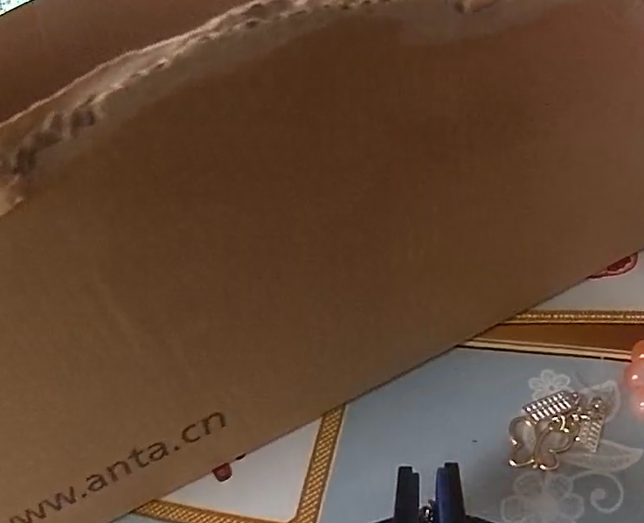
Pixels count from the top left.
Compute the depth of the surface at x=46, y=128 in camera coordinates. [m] 0.072 m
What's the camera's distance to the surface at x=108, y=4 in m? 0.234 m
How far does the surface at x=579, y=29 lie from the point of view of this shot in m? 0.105 m
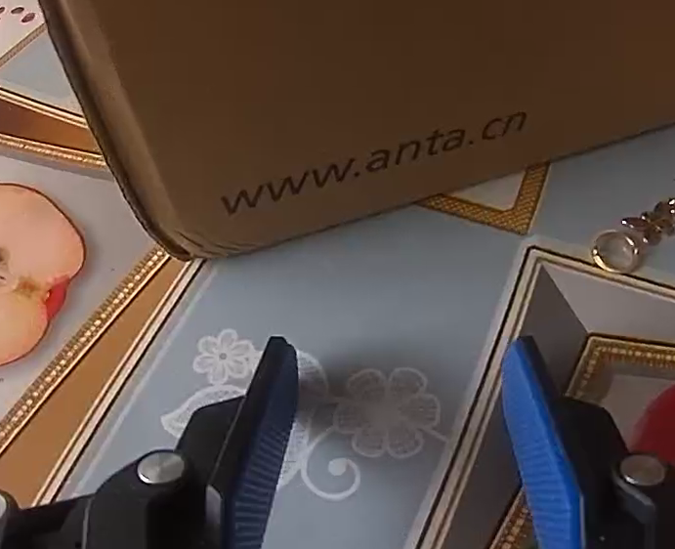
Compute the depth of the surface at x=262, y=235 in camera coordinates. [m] 0.144 m
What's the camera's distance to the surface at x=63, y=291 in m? 0.147 m
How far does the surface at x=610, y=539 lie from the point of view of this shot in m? 0.070 m
